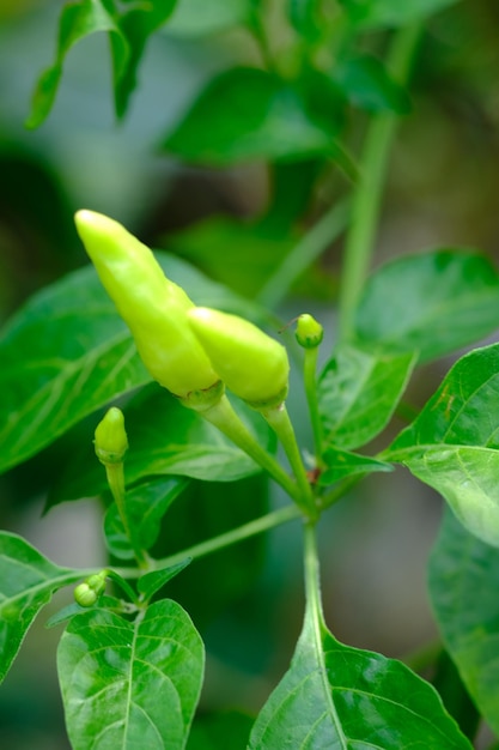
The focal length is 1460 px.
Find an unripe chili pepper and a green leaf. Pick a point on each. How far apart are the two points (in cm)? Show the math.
Unripe chili pepper: at (147, 304), depth ~ 21.9 cm
Green leaf: at (352, 702), depth ~ 23.3 cm
Gap across the image ~ 7.1 cm
Depth gap = 23.3 - 21.9 = 1.4 cm
Distance = sqrt(gap across the image**2 + depth gap**2) = sqrt(7.1**2 + 1.4**2) = 7.2 cm
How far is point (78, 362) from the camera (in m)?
0.291
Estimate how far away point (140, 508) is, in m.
0.254
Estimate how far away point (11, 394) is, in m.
0.290
